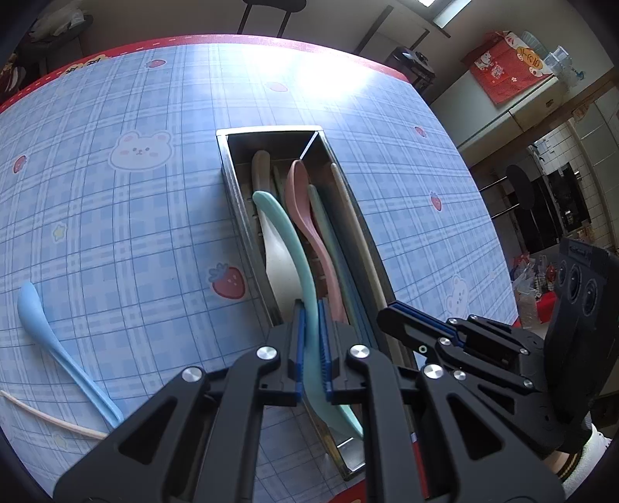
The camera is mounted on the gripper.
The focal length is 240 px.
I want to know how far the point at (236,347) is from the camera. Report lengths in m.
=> 0.157 meters
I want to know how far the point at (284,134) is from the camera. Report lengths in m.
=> 0.187 meters
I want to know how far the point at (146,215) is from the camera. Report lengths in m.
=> 0.157 meters
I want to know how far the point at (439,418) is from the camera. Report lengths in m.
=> 0.044 meters
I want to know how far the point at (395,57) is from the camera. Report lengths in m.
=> 0.860 meters
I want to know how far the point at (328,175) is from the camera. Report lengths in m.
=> 0.201 meters
